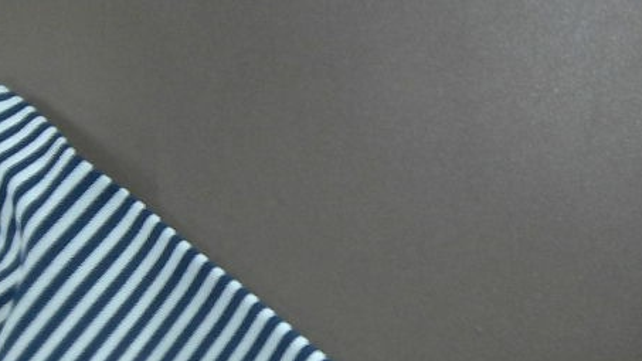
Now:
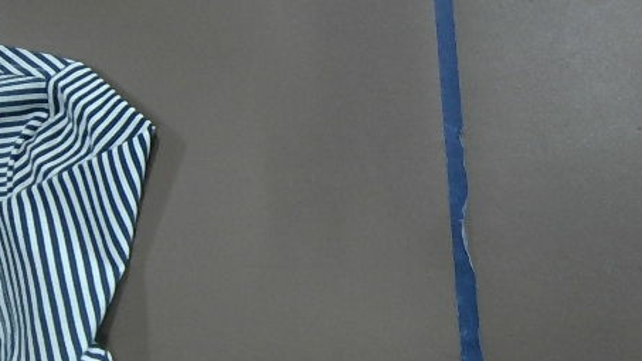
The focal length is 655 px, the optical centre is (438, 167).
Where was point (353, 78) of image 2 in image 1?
[537, 125]
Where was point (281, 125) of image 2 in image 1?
[399, 213]
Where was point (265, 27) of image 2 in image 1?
[357, 27]
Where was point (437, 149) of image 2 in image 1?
out of view
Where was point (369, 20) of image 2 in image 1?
[557, 17]
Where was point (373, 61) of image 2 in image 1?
[573, 94]
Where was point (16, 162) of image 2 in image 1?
out of view
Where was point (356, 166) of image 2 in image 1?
[560, 300]
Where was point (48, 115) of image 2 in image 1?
out of view
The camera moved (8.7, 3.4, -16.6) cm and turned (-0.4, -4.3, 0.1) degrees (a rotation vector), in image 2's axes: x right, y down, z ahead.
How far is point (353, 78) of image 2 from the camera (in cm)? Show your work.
Match in image 1: (537, 125)
Lens distortion: small
Without the rotation = (537, 125) rotated by (0.4, 4.3, -0.1) degrees = (588, 120)
Disparity in x = 588 - 353 = 235 px
Pixels from centre = 588 - 438 = 150 px
Depth = (focal length * move right - pixels from centre * move ahead) / disparity = (655 * 8.7 - 150 * (-16.6)) / 235 = (5698.5 - (-2490)) / 235 = 8188.5 / 235 = 34.8 cm
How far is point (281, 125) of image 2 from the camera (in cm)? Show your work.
Match in image 1: (399, 213)
Lens distortion: small
Without the rotation = (399, 213) rotated by (0.4, 4.3, -0.1) degrees = (448, 208)
Disparity in x = 448 - 281 = 167 px
Pixels from centre = 448 - 438 = 10 px
Depth = (focal length * move right - pixels from centre * move ahead) / disparity = (655 * 8.7 - 10 * (-16.6)) / 167 = (5698.5 - (-166)) / 167 = 5864.5 / 167 = 35.1 cm
